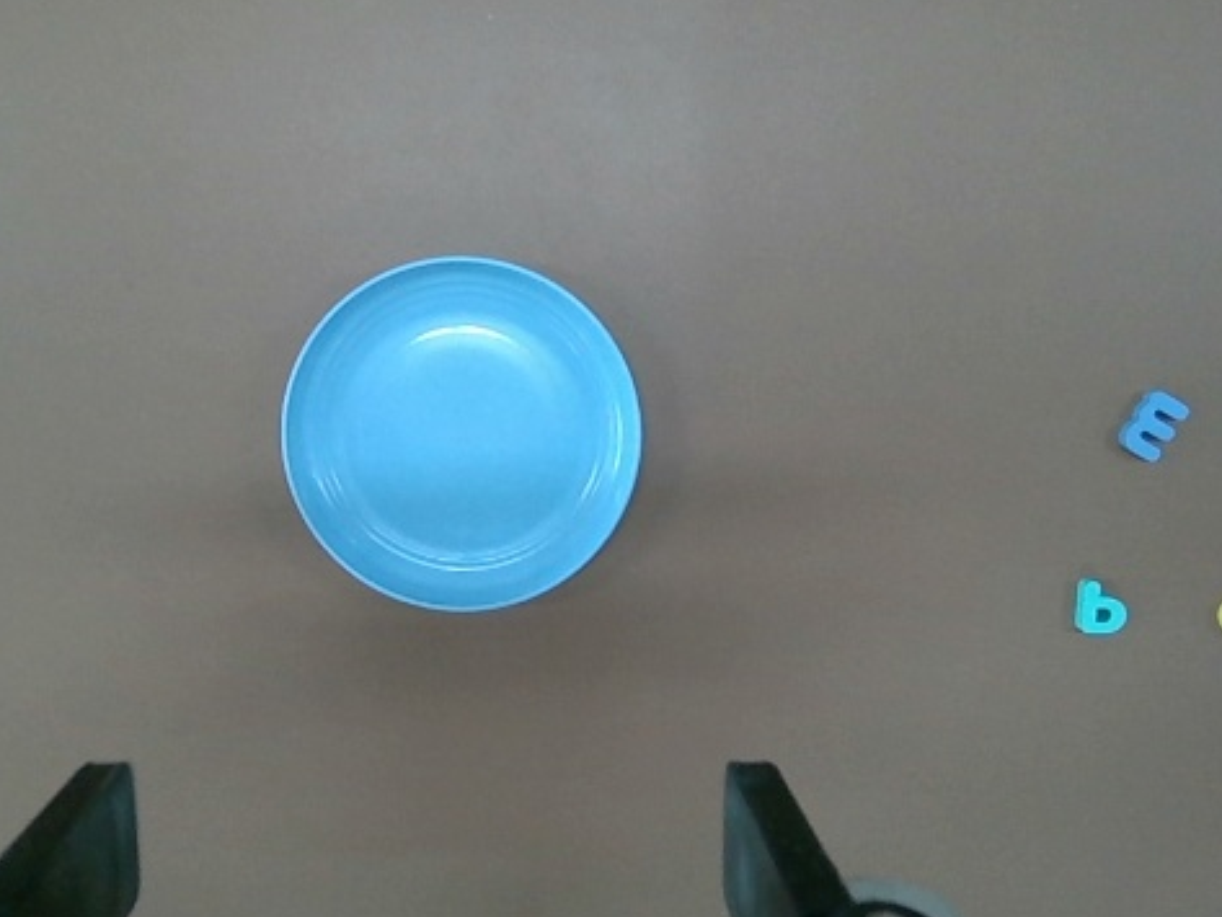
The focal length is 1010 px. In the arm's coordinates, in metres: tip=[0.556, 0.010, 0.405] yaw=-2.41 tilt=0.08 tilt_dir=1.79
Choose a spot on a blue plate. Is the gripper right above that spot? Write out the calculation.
Blue plate: pixel (463, 427)
Where the gripper would land: (506, 404)
Error right in the image ≈ -0.023 m
Error up in the image ≈ -0.013 m
Image right, in the arm's axes = (cos(yaw), sin(yaw)) = (cos(-2.41), sin(-2.41)) = (-0.744, -0.668)
Image up, in the arm's axes = (-sin(yaw), cos(yaw)) = (0.668, -0.744)
Move = error right · image right + error up · image up = -0.023 · (-0.744, -0.668) + (-0.013) · (0.668, -0.744) = (0.008, 0.025) m
Target = tip + move = (0.556, 0.010) + (0.008, 0.025) = (0.564, 0.035) m
Length of the move = √(0.008² + 0.025²) = 0.026 m
Lined up (within 0.02 m)? 0.026 ≥ 0.02, so no
